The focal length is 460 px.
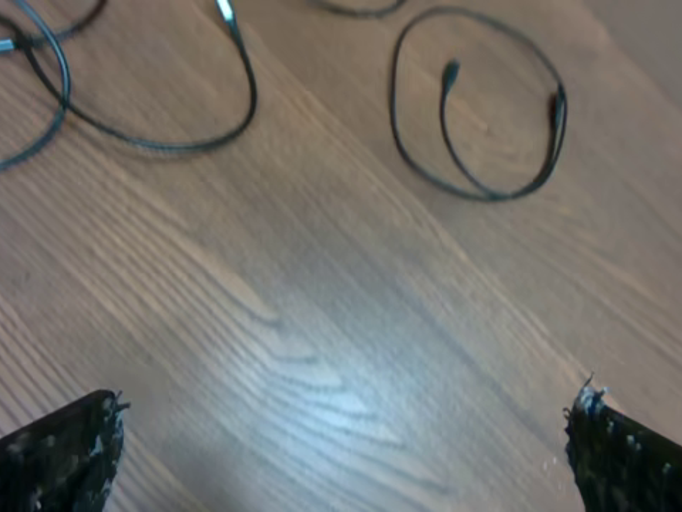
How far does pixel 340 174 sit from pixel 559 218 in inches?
8.83

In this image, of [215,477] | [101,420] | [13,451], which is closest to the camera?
[13,451]

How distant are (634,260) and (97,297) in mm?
488

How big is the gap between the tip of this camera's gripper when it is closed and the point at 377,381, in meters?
0.27

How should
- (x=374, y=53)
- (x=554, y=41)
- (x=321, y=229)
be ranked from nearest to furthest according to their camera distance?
1. (x=321, y=229)
2. (x=374, y=53)
3. (x=554, y=41)

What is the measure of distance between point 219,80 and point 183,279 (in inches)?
6.82

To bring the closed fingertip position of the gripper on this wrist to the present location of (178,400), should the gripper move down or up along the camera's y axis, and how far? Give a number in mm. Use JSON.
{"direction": "down", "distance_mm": 64}

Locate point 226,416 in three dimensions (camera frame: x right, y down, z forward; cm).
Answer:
(-7.9, 11.0, 31.9)

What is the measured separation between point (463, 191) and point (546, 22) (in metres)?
0.27

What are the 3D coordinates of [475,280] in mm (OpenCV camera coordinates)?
(118, 22, 403)

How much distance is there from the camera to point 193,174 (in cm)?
36.1

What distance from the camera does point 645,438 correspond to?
7.2 centimetres

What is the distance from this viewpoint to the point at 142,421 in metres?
0.30

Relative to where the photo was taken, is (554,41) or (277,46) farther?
(554,41)

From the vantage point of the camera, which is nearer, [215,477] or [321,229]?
[215,477]

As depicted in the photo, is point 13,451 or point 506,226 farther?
point 506,226

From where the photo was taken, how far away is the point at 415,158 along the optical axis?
0.42 metres

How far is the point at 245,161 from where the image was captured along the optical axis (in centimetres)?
37.5

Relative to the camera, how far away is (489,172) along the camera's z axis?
17.36 inches

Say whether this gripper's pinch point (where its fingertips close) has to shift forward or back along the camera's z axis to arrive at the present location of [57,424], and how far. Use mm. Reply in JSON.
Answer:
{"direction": "back", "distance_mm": 18}

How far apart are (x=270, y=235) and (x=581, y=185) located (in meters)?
0.33

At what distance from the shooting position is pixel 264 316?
345mm

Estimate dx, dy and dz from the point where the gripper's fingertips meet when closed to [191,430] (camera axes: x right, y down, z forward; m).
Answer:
(-0.102, 0.083, 0.216)

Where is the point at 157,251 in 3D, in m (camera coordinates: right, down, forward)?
(-0.133, -0.004, 0.337)

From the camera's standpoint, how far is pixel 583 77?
51.7 cm

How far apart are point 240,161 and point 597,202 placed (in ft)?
1.18

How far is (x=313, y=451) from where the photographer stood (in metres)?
0.33
